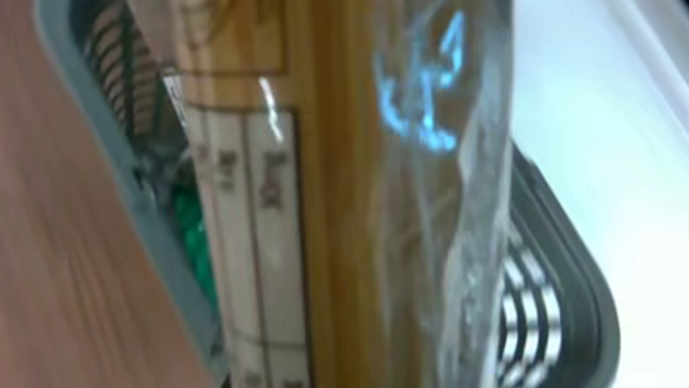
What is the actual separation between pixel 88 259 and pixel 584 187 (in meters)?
0.497

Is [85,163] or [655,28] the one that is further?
[85,163]

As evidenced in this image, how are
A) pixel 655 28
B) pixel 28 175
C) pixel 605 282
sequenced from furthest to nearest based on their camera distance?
pixel 28 175 → pixel 655 28 → pixel 605 282

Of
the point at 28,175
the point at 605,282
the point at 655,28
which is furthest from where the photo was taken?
the point at 28,175

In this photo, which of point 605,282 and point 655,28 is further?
point 655,28

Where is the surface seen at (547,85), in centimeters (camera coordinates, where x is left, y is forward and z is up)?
(-19.5, 45.2, 10.4)

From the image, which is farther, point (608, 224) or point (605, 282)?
point (608, 224)

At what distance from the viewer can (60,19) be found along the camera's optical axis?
0.269 meters

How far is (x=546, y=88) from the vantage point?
1.485 feet

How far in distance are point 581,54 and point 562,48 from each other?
0.019 metres

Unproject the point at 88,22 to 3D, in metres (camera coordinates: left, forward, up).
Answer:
(0.162, 0.297, 0.108)

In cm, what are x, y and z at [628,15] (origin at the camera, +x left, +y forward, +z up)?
(-27.1, 44.2, 17.0)

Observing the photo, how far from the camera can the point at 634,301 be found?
0.467 metres

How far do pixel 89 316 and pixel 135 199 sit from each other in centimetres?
27.0

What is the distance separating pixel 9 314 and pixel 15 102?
22.2 cm

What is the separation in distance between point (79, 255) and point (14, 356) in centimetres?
10.2

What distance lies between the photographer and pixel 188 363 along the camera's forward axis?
50.2cm

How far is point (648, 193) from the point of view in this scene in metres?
0.452

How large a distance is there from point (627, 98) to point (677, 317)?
0.215 meters

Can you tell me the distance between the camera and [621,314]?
1.544ft

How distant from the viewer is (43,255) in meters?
0.477

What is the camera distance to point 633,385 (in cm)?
49.0

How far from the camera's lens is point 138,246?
517 mm
